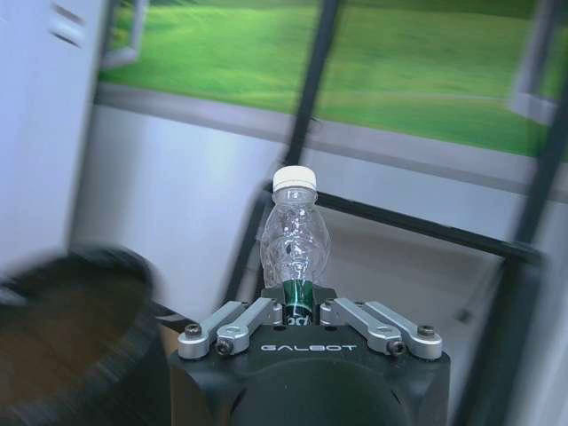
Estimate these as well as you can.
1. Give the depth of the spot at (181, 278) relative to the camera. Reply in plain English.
From the viewpoint of this photo, the spot at (181, 278) is 1171 millimeters away.
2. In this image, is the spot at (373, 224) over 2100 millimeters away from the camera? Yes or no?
No.
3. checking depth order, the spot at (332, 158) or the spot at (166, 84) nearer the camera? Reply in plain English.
Between the spot at (332, 158) and the spot at (166, 84), the one closer to the camera is the spot at (332, 158).
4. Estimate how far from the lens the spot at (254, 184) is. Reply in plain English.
The spot at (254, 184) lies at roughly 1046 millimeters from the camera.
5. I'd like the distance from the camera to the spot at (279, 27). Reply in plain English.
The spot at (279, 27) has a depth from the camera of 1002 millimeters.
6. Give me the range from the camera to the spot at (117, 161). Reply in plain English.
In camera coordinates, the spot at (117, 161) has a depth of 1278 millimeters.
